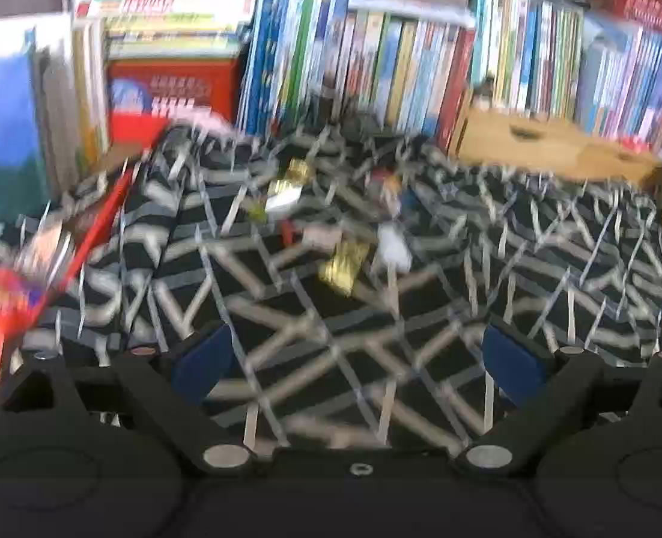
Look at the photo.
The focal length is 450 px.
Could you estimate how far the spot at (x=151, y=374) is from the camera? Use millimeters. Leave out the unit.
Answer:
87
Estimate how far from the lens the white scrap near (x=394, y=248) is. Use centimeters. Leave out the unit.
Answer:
54.6
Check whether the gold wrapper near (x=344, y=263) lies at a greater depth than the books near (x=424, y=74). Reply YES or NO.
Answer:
NO
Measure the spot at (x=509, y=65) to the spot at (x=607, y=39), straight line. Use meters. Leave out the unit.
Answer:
0.194
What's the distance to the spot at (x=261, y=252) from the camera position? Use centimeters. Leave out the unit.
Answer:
52.1
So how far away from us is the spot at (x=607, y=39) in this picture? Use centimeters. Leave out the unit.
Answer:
60.3
